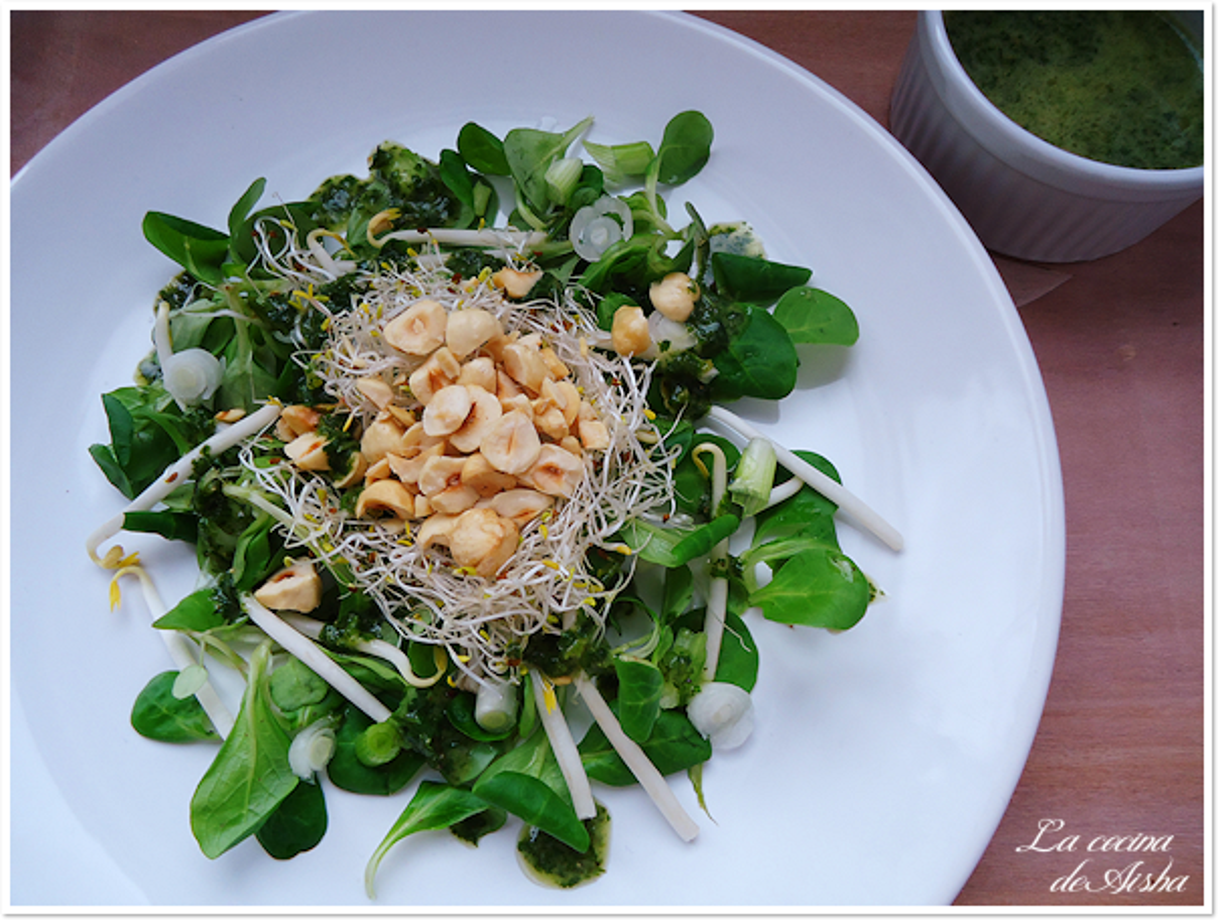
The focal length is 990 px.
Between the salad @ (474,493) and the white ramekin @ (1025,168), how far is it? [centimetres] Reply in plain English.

I'd say 15.6cm.

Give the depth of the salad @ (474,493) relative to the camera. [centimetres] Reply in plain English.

Approximately 22.8cm.

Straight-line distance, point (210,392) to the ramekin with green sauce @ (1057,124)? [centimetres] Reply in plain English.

Roughly 22.7cm.

